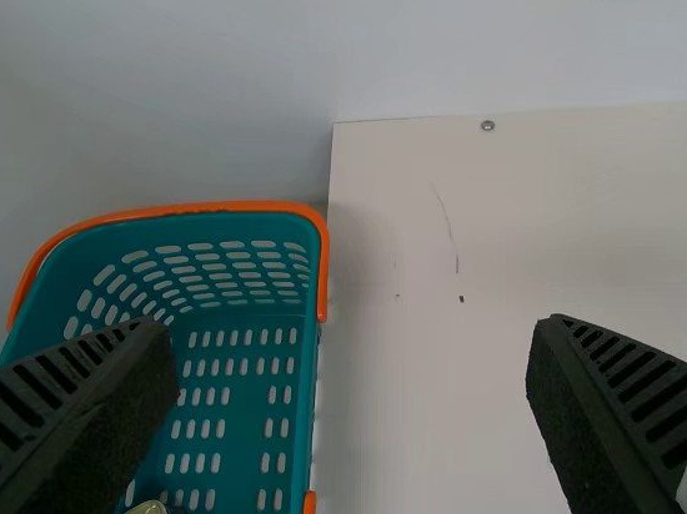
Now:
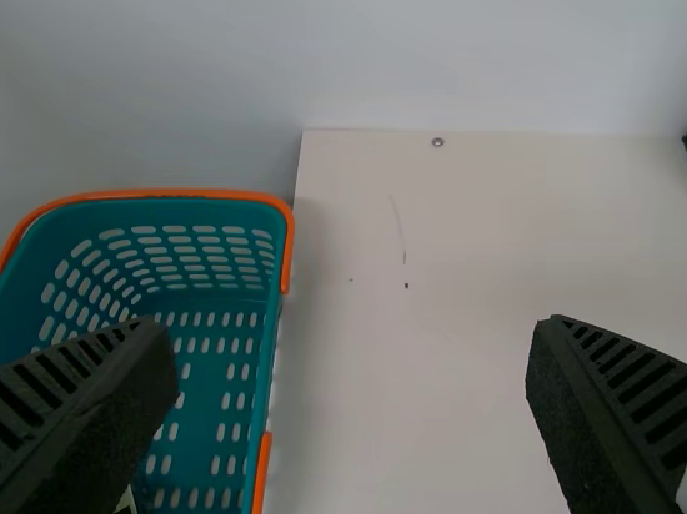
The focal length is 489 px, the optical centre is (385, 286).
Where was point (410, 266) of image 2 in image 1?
[463, 274]
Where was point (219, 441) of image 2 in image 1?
[263, 472]
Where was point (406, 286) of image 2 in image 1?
[459, 298]
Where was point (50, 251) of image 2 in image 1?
[71, 280]
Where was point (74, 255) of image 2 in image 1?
[97, 282]
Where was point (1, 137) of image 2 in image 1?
[19, 161]
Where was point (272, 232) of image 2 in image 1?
[305, 244]
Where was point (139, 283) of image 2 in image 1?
[170, 304]
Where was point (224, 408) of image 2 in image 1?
[267, 436]
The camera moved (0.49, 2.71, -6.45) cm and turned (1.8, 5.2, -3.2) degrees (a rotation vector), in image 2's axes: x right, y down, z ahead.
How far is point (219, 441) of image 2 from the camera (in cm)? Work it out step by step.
In image 1: (263, 472)
Lens distortion: small
With the camera's turn undone = (263, 472) rotated by (-1.8, -5.2, 3.2) degrees = (202, 487)
Disparity in y = 487 - 441 = 46 px
Pixels from centre = 487 - 286 = 201 px
Depth = (focal length * move down - pixels from centre * move ahead) / disparity = (489 * 2.71 - 201 * (-6.45)) / 46 = (1325.19 - (-1296.45)) / 46 = 2621.64 / 46 = 57.0 cm
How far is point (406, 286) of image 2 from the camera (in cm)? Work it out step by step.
In image 1: (459, 298)
Lens distortion: small
With the camera's turn undone = (459, 298) rotated by (-1.8, -5.2, 3.2) degrees = (413, 316)
Disparity in y = 316 - 286 = 30 px
Pixels from centre = 316 - 286 = 30 px
Depth = (focal length * move down - pixels from centre * move ahead) / disparity = (489 * 2.71 - 30 * (-6.45)) / 30 = (1325.19 - (-193.5)) / 30 = 1518.69 / 30 = 50.6 cm
